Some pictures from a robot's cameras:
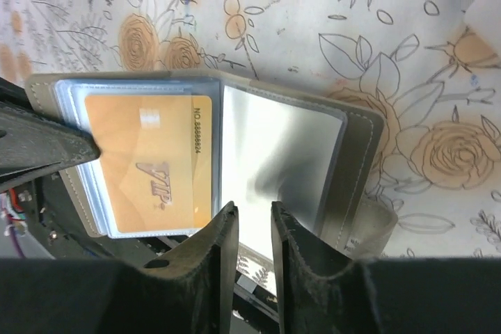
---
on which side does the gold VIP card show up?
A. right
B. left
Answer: B
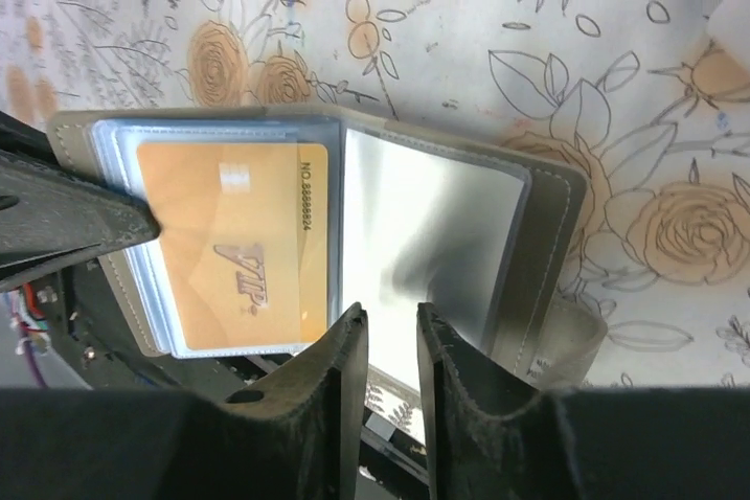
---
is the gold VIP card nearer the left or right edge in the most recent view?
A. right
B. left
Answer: B
